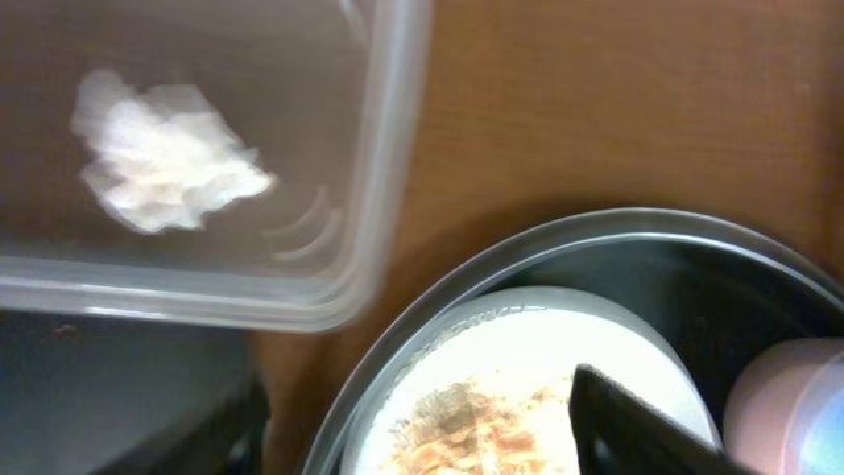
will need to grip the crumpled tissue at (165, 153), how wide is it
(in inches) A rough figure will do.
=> My estimate is 3 in.
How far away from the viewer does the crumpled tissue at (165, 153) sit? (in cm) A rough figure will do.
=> I'd say 20 cm.
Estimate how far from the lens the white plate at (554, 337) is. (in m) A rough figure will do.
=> Depth: 0.21 m.
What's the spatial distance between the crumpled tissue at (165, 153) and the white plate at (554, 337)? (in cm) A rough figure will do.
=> I get 21 cm.
